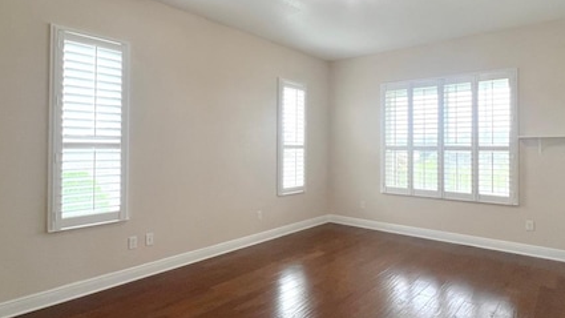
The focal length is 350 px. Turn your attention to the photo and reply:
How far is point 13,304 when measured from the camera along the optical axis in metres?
2.85

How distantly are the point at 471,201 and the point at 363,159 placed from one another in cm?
174

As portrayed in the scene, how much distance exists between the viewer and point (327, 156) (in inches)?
247

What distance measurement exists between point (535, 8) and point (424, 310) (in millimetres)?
3401

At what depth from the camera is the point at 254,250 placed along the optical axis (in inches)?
180

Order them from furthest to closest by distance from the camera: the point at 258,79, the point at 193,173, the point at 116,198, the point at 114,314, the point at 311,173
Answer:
the point at 311,173
the point at 258,79
the point at 193,173
the point at 116,198
the point at 114,314

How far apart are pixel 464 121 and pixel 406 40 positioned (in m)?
1.40

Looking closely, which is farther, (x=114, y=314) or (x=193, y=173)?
(x=193, y=173)

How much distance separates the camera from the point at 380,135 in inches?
221

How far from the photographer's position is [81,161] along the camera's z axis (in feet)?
10.4

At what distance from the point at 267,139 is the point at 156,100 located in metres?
1.78

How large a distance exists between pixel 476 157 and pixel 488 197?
542 mm

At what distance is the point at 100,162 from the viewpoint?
3.29m

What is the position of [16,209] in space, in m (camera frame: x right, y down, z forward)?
(-2.08, 0.39, 2.85)

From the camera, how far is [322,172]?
20.2ft

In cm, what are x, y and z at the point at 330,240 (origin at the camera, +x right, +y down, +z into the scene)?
(70, 116, 507)

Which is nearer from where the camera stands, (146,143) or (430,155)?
(146,143)

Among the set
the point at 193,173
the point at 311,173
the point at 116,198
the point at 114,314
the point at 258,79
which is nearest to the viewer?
the point at 114,314

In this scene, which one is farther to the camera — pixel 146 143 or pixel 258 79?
pixel 258 79

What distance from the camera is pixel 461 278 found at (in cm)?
357

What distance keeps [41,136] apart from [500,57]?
5.15 meters

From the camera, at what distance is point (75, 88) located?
3107 millimetres

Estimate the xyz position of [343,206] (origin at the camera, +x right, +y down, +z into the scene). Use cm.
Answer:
(108, 82, 613)
